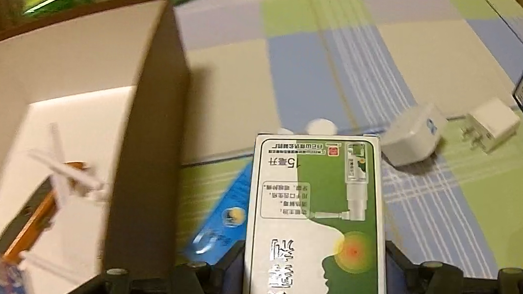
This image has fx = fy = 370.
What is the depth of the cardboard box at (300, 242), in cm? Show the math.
True span ~ 5.1 cm
Edges: (246, 242), (383, 243)
Span in the image = sqrt((383 - 246)**2 + (243 - 242)**2) = 137 px
Depth = focal length * true span / span in the image = 370 * 5.1 / 137 = 13.8 cm
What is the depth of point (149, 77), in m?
0.249
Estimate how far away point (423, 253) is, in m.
0.284
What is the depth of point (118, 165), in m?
0.185
